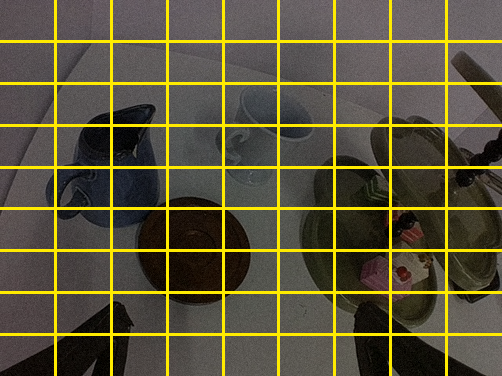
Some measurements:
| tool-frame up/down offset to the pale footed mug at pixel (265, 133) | 1 inch up. |
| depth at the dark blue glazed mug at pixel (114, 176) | 8 inches. |
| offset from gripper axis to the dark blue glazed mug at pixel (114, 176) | 4 inches left and 0 inches up. |
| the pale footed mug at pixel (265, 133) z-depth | 10 inches. |
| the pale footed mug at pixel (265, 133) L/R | Right. |
